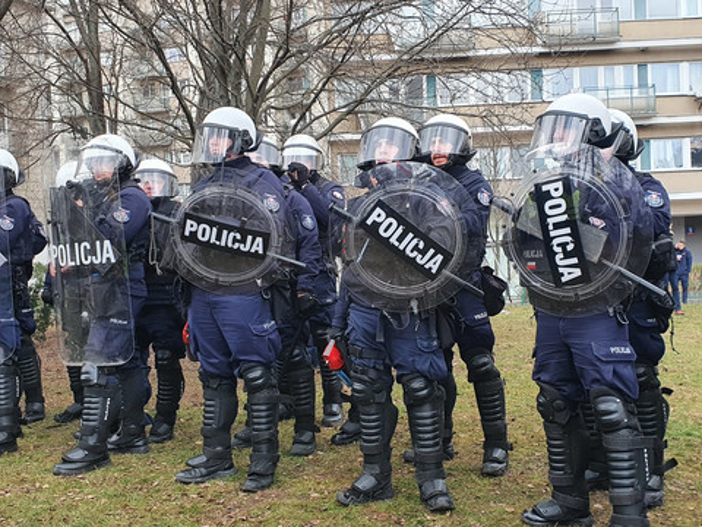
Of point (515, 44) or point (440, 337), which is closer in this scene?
point (440, 337)

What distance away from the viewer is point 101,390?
226 inches

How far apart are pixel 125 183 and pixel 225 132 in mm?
1126

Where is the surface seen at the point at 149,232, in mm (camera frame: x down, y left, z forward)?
(-228, 1452, 5965)

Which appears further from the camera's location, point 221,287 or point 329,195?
point 329,195

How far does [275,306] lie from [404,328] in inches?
47.2

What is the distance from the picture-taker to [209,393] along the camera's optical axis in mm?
5308

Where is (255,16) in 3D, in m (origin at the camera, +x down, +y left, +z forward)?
(-2.92, 1.13, 9.64)

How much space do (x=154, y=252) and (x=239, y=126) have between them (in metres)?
1.11

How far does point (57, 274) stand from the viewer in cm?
579

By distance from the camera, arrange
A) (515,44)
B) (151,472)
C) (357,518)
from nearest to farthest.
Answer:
(357,518), (151,472), (515,44)

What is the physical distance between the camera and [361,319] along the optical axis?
4645 millimetres

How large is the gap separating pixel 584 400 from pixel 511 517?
812 millimetres

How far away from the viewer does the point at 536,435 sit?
20.1 ft

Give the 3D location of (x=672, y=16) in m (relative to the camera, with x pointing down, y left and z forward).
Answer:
(-8.84, -11.50, 28.04)

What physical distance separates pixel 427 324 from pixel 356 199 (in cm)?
82

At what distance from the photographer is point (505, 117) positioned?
11.4 meters

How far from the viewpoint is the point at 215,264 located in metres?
5.10

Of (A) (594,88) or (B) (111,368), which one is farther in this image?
(A) (594,88)

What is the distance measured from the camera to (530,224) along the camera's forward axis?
3.80 m

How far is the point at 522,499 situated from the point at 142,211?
10.8 feet

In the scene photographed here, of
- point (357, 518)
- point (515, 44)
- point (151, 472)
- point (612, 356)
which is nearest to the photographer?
point (612, 356)

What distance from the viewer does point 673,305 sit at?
13.9 ft
